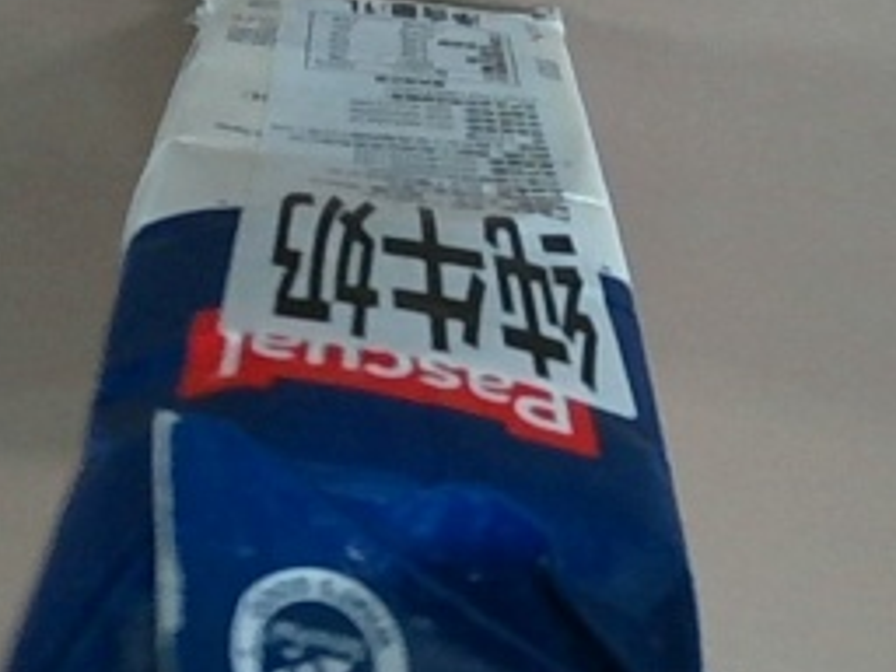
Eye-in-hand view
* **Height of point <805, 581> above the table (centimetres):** 0.0
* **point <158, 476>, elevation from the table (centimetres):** 16.7
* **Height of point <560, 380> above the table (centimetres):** 13.9
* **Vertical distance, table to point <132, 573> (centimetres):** 17.6
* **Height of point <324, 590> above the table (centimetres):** 17.5
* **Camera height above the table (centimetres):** 27.3
